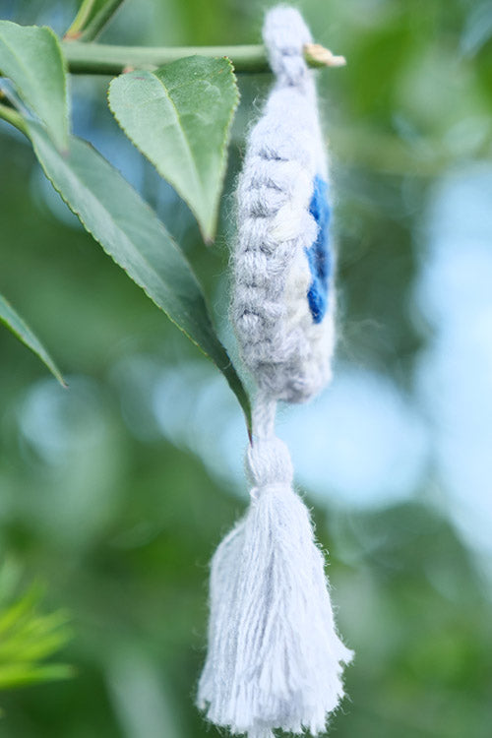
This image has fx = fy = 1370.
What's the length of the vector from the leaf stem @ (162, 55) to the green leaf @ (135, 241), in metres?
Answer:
0.038 metres
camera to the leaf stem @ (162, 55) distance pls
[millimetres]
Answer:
267 millimetres
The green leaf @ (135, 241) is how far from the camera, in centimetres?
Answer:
25.9 centimetres
